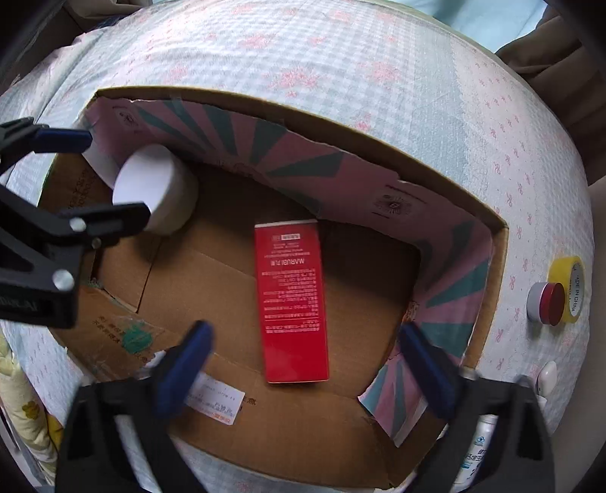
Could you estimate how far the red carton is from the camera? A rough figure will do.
135 mm
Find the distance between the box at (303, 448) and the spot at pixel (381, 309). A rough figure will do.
111 mm
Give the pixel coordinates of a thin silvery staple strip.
Not in this picture
